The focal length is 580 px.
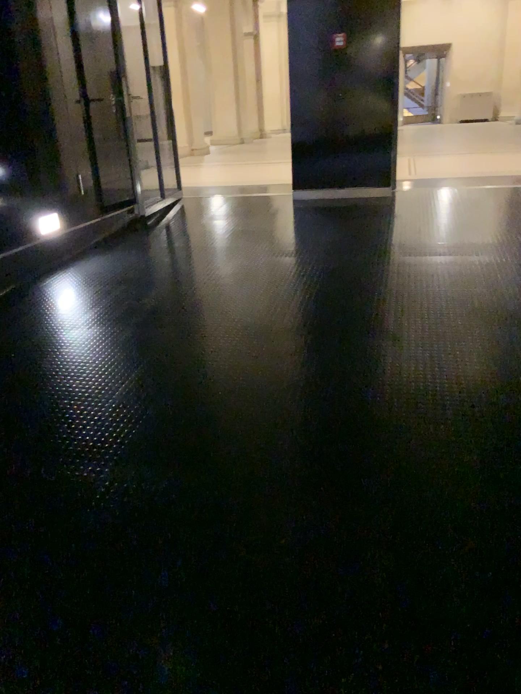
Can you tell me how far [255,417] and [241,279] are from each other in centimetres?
172

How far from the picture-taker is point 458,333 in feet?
9.60

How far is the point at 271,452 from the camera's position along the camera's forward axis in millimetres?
2111

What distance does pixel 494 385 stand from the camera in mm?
2447

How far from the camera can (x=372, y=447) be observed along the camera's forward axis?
209 cm

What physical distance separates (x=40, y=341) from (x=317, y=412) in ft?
5.41

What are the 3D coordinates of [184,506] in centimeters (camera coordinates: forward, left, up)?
(188, 24, -55)

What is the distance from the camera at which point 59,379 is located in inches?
107

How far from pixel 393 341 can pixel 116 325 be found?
1557 mm

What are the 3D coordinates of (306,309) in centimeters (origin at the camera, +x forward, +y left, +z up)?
(332, -27, 17)

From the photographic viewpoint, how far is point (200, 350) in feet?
9.64

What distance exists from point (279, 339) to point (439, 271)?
1.40m

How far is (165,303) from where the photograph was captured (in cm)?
360

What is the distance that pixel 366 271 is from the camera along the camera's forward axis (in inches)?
151

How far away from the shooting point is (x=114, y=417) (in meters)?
2.41

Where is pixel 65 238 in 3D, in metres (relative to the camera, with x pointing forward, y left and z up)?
(4.56, 1.54, 0.80)
